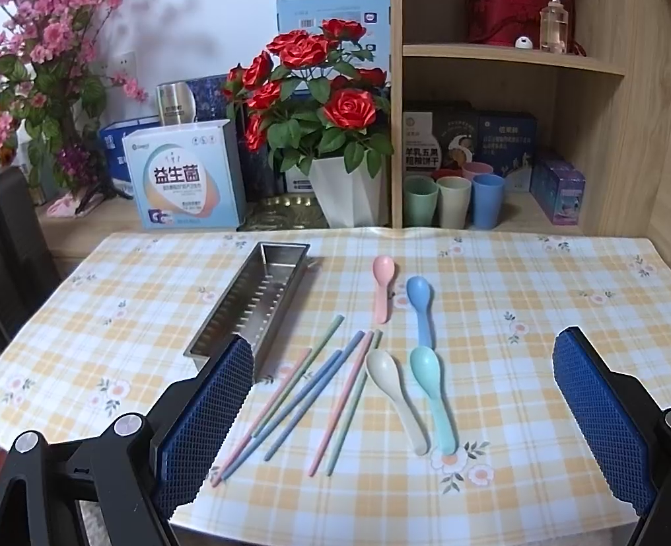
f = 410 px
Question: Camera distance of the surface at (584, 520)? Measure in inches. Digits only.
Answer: 11.0

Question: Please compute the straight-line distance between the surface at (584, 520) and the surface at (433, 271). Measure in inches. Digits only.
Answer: 18.2

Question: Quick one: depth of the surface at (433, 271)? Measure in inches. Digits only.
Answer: 26.2

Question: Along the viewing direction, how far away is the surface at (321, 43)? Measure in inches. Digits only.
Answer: 21.9

